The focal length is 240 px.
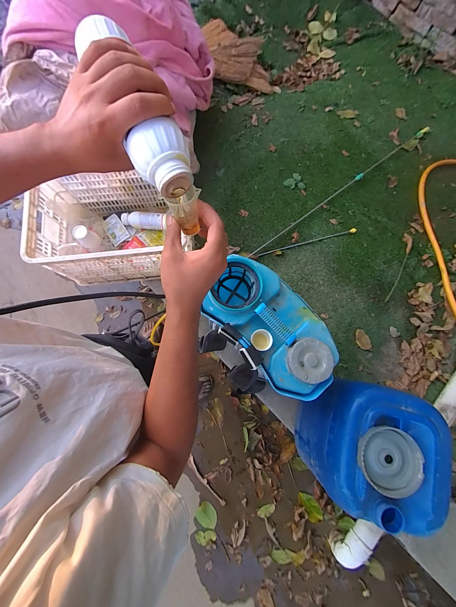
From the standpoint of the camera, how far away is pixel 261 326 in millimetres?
568

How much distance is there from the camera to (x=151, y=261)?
87.2 centimetres

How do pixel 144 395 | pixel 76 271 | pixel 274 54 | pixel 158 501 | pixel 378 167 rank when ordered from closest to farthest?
pixel 158 501 < pixel 144 395 < pixel 76 271 < pixel 378 167 < pixel 274 54

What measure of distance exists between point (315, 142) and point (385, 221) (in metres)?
0.558

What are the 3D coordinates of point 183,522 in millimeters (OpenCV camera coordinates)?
(-44, 219, 238)

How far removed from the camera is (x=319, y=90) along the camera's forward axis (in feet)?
4.616

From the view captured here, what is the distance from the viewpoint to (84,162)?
286 millimetres

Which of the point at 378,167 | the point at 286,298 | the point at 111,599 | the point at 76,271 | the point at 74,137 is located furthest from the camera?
the point at 378,167

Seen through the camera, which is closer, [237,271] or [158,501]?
[158,501]

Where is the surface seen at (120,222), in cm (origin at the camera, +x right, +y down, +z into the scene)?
(-48.1, -36.4, 106.5)

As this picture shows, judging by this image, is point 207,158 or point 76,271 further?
point 207,158

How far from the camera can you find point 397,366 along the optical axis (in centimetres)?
109.0

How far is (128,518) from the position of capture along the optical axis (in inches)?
8.07

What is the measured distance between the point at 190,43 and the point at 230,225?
750 millimetres

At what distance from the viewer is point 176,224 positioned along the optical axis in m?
0.315

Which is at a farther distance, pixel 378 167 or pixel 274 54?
pixel 274 54

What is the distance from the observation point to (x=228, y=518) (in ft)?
3.948

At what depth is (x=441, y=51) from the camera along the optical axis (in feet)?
4.621

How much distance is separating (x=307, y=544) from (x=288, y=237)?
1486 mm

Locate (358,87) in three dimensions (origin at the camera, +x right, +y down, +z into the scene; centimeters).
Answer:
(76.3, -127.2, 139.6)

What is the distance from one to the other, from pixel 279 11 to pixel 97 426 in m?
2.466

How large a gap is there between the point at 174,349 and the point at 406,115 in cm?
187.0

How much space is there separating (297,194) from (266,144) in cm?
33.4
